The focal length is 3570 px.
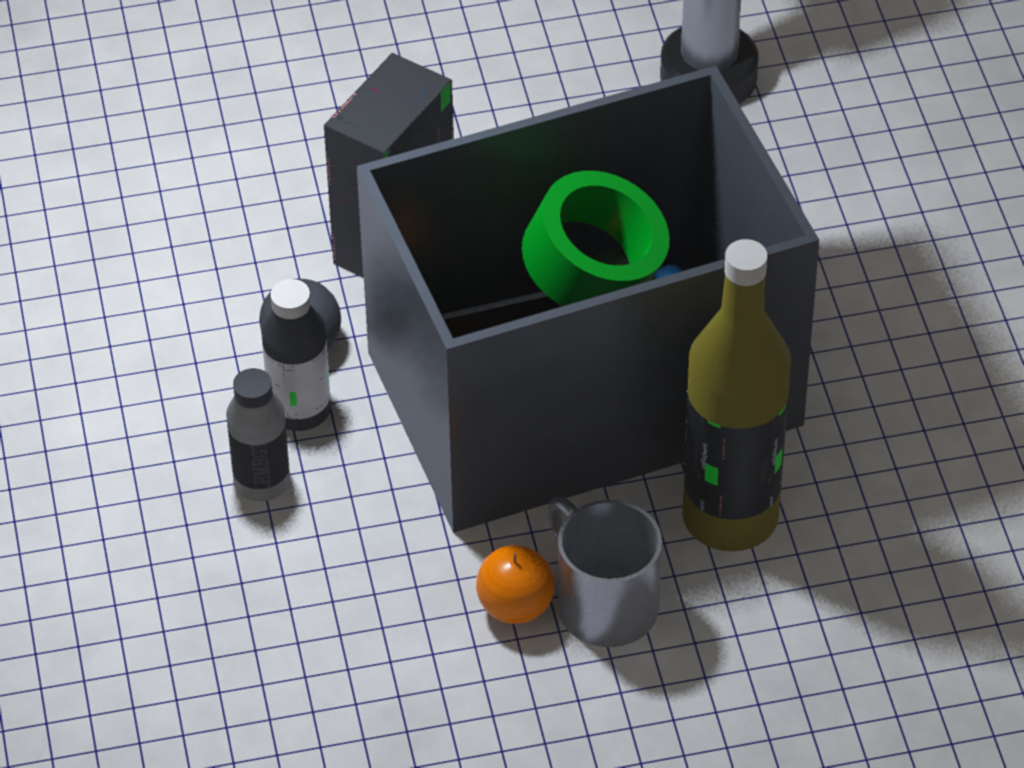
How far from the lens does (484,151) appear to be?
2.780m

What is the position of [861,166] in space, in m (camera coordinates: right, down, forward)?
(0.298, -0.186, 3.049)

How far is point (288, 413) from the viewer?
2850mm

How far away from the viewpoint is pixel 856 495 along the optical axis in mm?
2817

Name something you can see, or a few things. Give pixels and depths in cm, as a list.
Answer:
- bottle [257, 437]: 275.9 cm

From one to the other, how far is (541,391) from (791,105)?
1.678 feet

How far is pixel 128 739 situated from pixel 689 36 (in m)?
0.810

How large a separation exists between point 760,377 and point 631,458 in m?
0.206

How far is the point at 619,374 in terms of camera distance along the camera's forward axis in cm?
272.7

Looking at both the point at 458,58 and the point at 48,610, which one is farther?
the point at 458,58

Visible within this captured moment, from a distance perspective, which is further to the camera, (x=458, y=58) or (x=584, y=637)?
(x=458, y=58)

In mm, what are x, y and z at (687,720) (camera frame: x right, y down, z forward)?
(132, 252, 2680)

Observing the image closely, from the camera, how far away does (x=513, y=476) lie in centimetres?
277.2

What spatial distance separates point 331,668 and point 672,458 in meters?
0.329

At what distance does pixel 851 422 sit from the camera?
2.866 metres

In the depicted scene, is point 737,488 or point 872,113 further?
point 872,113

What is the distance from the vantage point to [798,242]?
2.695 metres

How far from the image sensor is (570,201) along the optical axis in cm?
278.0
